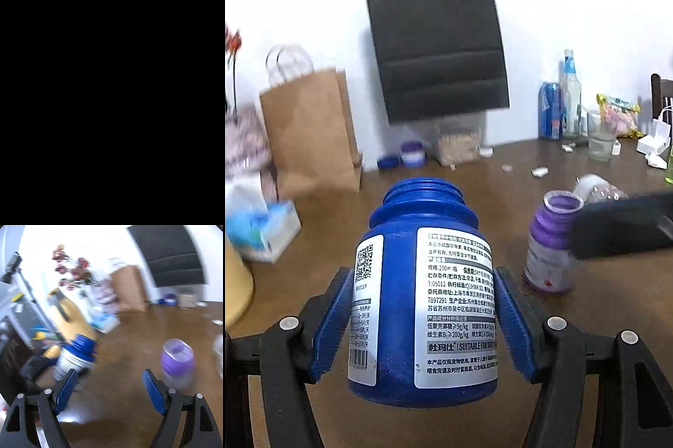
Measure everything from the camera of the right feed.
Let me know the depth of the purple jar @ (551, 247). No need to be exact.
9 inches
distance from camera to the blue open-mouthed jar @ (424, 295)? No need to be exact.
3 inches
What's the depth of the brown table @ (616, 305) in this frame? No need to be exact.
9 inches
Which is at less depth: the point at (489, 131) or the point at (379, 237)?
the point at (379, 237)
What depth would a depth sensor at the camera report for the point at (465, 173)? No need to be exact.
22 inches
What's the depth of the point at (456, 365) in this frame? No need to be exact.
3 inches
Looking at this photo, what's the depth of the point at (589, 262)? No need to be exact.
12 inches
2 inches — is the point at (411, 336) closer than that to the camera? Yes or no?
no
